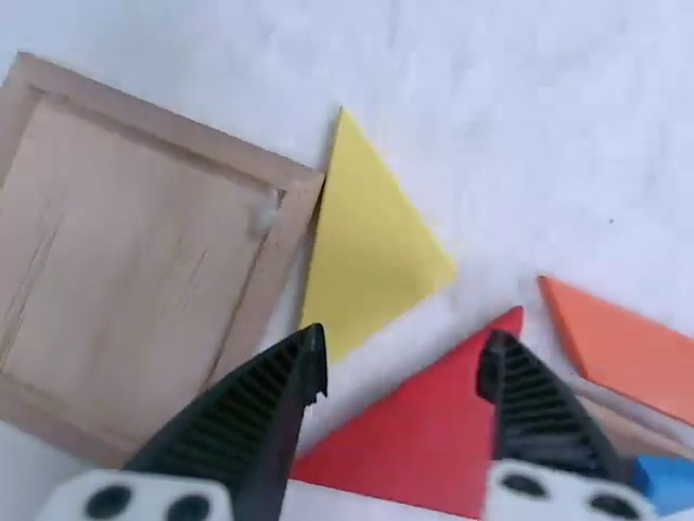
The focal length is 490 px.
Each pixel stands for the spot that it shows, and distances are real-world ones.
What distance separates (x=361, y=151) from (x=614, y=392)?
11.1 centimetres

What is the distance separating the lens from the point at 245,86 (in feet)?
0.546

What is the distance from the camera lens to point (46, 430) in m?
0.175

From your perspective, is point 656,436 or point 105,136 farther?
point 105,136

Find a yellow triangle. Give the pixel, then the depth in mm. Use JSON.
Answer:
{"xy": [362, 239], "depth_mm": 162}

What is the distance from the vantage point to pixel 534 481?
0.247 feet

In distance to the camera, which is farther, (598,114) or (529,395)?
(598,114)

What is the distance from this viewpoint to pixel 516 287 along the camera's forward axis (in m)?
0.160

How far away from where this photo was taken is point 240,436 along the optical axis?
0.088 m

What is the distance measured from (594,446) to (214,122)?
0.146 meters

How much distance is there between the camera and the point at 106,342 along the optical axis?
17.2 centimetres

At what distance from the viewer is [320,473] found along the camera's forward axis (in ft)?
0.514

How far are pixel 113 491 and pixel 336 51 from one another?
0.142 metres

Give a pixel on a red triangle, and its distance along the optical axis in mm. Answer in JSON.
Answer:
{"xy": [434, 430], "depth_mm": 155}

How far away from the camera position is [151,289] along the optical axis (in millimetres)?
170

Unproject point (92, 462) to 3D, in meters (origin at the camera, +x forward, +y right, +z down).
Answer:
(0.173, -0.094, 0.071)

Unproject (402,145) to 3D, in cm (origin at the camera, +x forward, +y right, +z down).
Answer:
(16.3, 1.5, -3.8)
